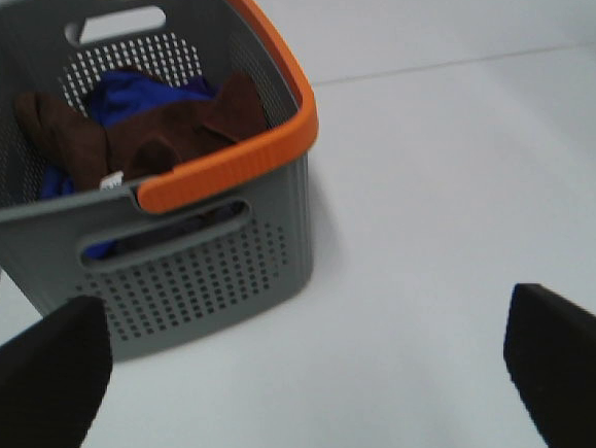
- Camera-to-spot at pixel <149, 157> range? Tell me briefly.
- The camera is 18.7 inches from the spot at pixel <149, 157>.
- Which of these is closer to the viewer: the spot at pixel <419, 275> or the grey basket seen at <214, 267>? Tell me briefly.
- Pretty sure it's the grey basket seen at <214, 267>.
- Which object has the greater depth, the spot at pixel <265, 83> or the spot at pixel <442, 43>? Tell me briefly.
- The spot at pixel <442, 43>.
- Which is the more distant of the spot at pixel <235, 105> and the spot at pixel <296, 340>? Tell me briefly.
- Looks like the spot at pixel <235, 105>.
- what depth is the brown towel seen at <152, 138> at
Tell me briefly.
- Around 18.3 inches.
